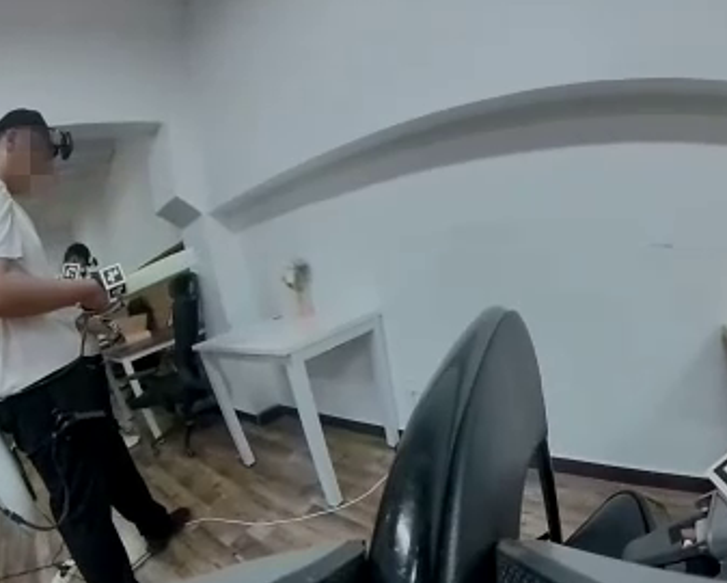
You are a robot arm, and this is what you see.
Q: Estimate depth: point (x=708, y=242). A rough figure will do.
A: 29in.
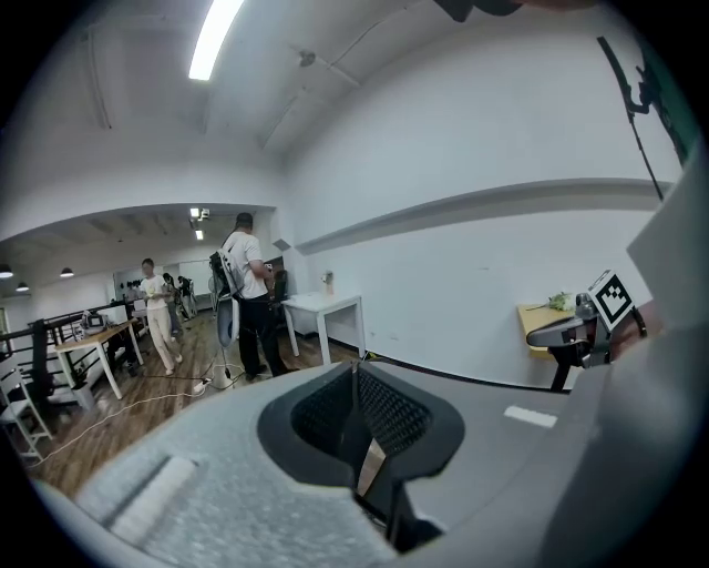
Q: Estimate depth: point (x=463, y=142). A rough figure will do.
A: 32in.
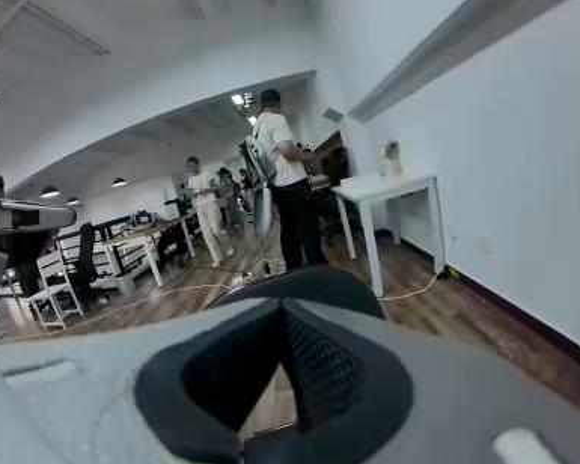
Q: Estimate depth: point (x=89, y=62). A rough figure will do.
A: 84in.
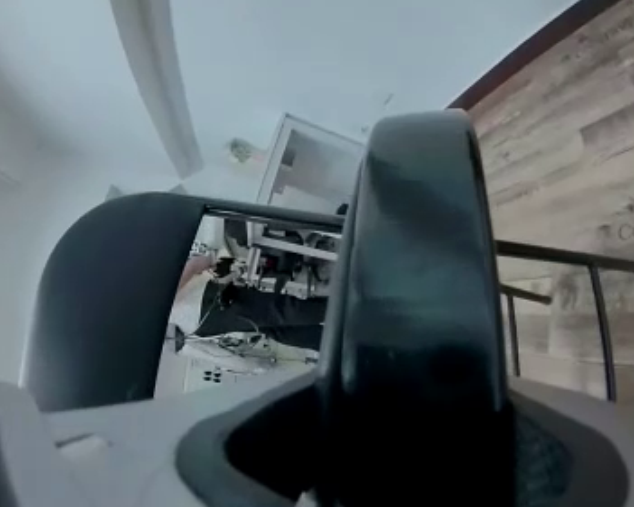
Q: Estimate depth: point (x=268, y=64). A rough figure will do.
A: 43in.
